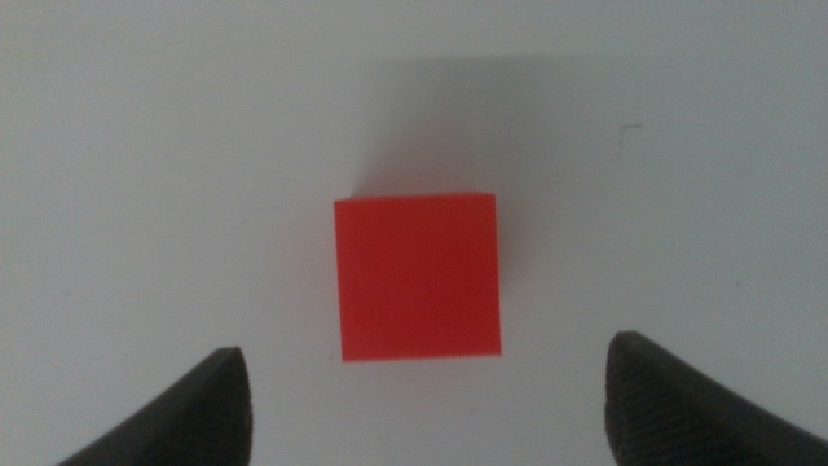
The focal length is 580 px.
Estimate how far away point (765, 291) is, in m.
0.233
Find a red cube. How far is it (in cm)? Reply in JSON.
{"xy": [415, 240], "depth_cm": 18.0}
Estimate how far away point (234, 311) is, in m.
0.231
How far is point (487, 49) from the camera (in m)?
0.228
